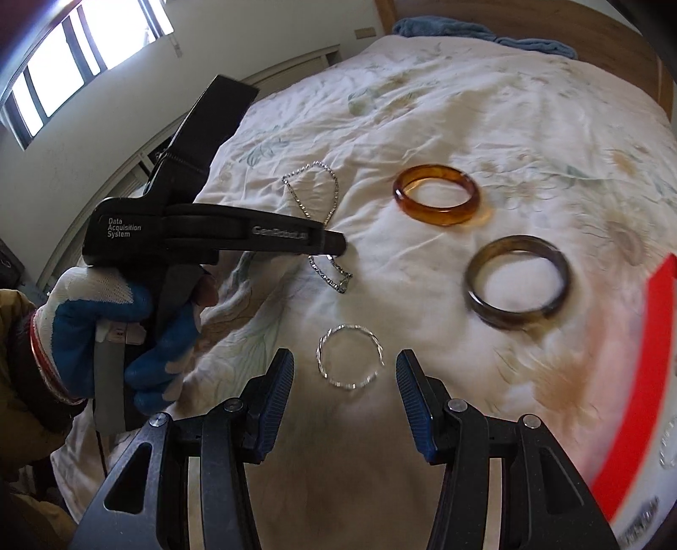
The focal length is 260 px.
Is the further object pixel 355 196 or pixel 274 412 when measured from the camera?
pixel 355 196

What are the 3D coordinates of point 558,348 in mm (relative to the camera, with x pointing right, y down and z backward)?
(119, 34, -107)

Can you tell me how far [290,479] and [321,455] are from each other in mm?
24

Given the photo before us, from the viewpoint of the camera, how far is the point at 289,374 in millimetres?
115

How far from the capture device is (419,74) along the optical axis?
480 mm

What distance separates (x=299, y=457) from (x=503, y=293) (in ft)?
0.517

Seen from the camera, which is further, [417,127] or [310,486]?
[417,127]

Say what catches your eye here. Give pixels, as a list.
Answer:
- amber bangle [438,194]
- necklace [313,198]
- thin twisted silver bracelet [350,356]
- red box [639,380]
- blue towel [457,29]
- wooden headboard [614,46]

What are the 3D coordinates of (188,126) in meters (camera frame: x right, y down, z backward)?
(-0.075, -0.077, -0.090)

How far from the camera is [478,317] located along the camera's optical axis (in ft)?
0.473

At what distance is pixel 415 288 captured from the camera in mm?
164

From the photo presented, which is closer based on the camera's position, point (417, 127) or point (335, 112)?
point (417, 127)

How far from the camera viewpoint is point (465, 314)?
149 mm

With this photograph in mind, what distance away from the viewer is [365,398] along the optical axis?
0.138 m

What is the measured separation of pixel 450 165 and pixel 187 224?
23.4 cm

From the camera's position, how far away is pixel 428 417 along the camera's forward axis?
75mm

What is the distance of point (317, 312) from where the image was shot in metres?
0.174

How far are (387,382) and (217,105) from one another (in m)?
0.177
